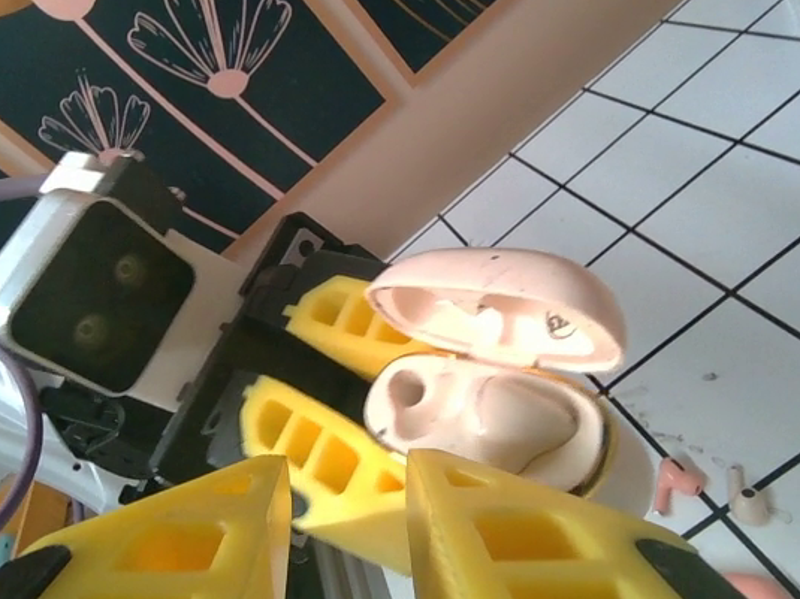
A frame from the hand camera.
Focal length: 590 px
Which vertical direction in the frame gets the small pale pink-white plastic earbud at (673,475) over to the case at (510,311)?
up
If the gripper travels 20 inches the way it's pointing, do its fingertips stop short of the point level with the small pale pink-white plastic earbud? (Y/N)
N
Gripper needs clearance from the small pale pink-white plastic earbud. Right or left?
left
are the fingers sitting to the left of the case at (510,311)? (Y/N)
Y
Is the gripper's fingertip position past the case at (510,311) after moving 1.5 inches forward? (Y/N)
Y
